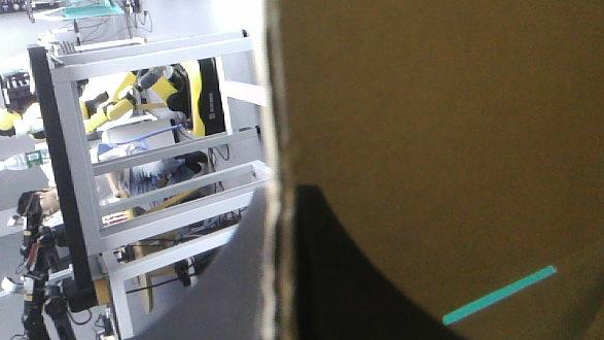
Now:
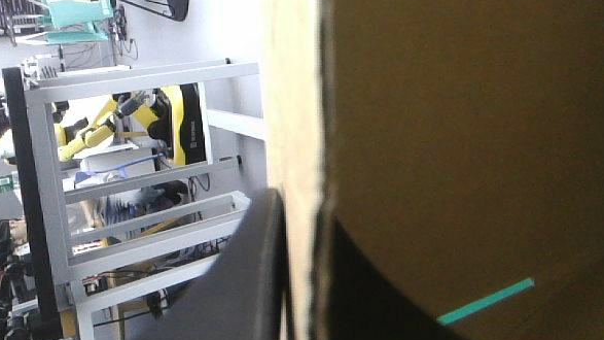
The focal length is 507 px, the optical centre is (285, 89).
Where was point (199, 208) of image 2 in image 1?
[219, 178]
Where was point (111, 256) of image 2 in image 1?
[138, 227]
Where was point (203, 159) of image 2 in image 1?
[222, 130]
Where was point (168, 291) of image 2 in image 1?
[195, 258]
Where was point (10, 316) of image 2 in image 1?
[47, 286]
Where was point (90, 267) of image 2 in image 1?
[119, 238]
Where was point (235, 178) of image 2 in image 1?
[254, 148]
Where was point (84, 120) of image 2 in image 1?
[105, 93]
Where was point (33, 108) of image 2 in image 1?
[59, 87]
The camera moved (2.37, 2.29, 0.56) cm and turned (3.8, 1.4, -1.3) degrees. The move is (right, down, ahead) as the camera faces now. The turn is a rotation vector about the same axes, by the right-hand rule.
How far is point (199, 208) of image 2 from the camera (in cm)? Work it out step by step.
Same point in image 1: (219, 178)
Lens distortion: small
Without the rotation = (219, 178) rotated by (-3.8, -1.4, 1.3) degrees = (203, 212)
Shift in x = 203 - 199 = 4 px, too small to triangulate
Estimated depth: about 270.0 cm
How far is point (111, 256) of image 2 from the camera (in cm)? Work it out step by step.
Same point in image 1: (138, 227)
Lens distortion: small
Without the rotation = (138, 227) rotated by (-3.8, -1.4, 1.3) degrees = (118, 261)
Shift in x = 118 - 111 = 7 px, too small to triangulate
Estimated depth: about 173.4 cm
